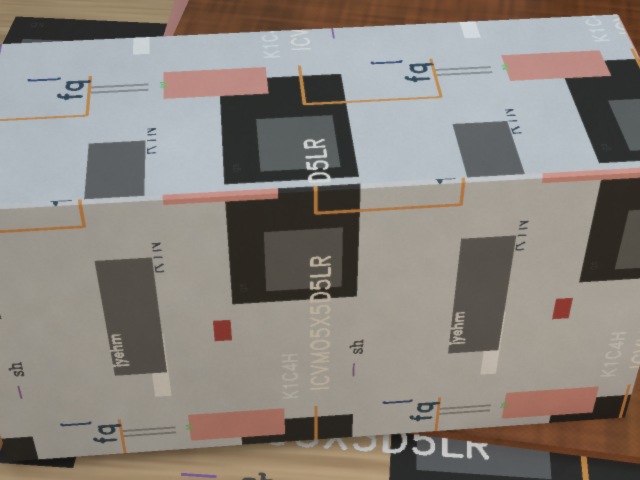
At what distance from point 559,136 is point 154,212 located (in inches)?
3.75

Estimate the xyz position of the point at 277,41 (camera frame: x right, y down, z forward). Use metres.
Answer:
(-0.011, -0.051, 0.307)

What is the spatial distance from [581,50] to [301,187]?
0.291 ft

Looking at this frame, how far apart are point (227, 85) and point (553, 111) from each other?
0.079 metres

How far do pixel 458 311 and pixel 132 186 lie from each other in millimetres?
88

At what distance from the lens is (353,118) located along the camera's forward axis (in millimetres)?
283

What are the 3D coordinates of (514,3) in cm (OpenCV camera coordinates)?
(8.0, -9.7, 49.0)

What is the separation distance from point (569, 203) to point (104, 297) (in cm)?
11.1

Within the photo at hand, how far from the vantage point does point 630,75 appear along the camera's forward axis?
296 mm

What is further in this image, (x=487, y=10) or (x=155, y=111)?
(x=487, y=10)

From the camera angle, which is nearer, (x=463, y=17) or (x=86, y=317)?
(x=86, y=317)

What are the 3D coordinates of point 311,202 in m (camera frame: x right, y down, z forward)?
(-0.002, -0.008, 0.268)

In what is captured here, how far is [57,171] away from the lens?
0.882ft

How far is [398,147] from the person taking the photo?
0.904 feet

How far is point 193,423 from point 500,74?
12.1cm

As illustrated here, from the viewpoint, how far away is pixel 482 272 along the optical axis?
0.288 metres

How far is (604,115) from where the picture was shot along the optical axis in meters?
0.284

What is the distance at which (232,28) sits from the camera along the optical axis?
47.6 centimetres

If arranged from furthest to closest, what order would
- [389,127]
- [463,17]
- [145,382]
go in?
[463,17] > [145,382] > [389,127]

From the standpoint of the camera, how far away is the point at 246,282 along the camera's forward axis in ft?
0.929

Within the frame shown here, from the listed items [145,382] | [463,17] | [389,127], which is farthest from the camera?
[463,17]

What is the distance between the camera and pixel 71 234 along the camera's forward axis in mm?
268

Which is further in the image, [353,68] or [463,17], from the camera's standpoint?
[463,17]
